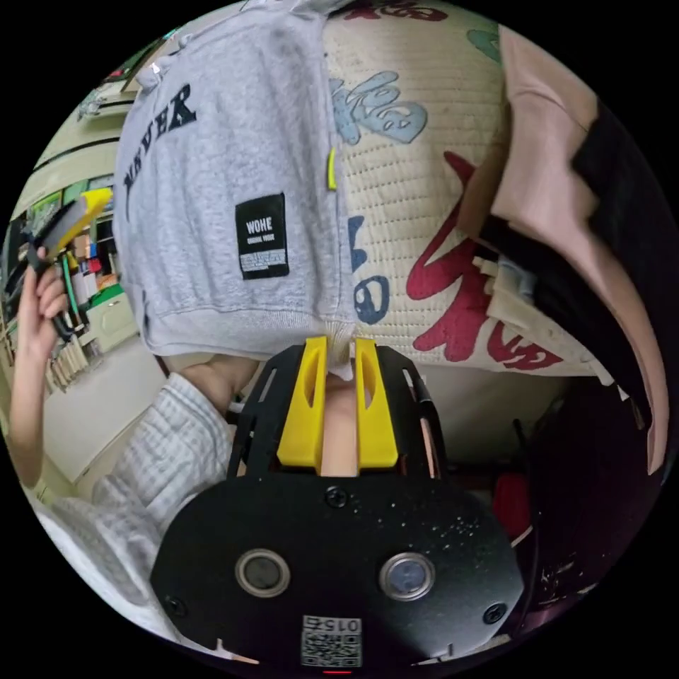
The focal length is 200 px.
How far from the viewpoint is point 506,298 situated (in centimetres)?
11.2

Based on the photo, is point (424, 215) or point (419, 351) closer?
point (424, 215)

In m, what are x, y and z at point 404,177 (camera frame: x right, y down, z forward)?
(0.045, -0.115, 0.104)

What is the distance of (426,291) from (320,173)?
0.402ft

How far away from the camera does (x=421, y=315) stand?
154 mm

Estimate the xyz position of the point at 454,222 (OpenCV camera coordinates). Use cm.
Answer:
(8.1, -8.6, 11.0)

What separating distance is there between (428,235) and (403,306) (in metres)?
0.059

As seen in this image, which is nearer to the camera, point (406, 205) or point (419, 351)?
point (406, 205)

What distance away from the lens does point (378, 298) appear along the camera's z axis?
156mm

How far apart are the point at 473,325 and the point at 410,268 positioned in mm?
73

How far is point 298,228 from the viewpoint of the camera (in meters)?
0.141

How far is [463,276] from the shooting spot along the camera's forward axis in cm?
12.8

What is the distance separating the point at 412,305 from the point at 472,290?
50mm

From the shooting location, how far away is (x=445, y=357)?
0.171 metres

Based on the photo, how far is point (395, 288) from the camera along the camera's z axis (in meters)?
0.148

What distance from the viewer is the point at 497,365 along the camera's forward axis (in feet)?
0.530

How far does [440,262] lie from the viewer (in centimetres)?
12.8

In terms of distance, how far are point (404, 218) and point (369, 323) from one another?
0.293ft

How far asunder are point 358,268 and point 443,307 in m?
0.075

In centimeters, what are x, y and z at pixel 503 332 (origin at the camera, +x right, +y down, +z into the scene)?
(14.4, -1.1, 13.8)
